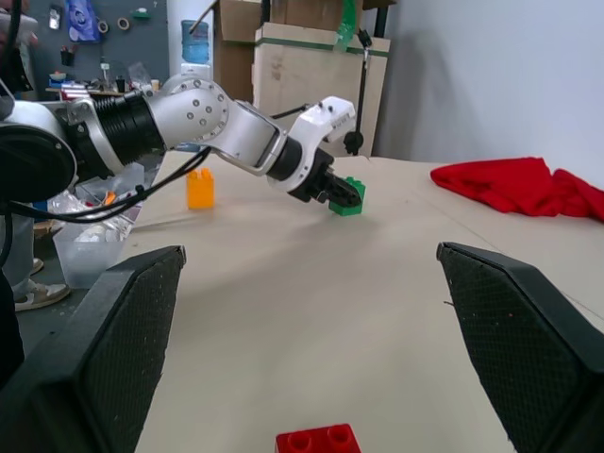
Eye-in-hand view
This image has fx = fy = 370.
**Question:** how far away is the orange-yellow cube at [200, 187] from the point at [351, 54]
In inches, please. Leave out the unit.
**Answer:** 36.0

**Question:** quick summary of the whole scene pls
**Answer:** A white and black robot arm reaches over a light tabletop with a few colored toy-like blocks and a crumpled red cloth on it. Two dark gripper fingers frame the view at the left and right. Cardboard boxes and a cluttered workshop area are in the background.

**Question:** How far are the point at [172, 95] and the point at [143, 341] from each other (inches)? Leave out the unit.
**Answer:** 11.1

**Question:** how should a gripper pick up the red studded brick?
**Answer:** Close the jaws gently on two opposite flat sides, keeping clear of the studs on top.

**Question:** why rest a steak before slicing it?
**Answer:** Resting lets the juices settle so less runs out when you cut it.

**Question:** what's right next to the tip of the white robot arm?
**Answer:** A green block is right at the tip of the arm.

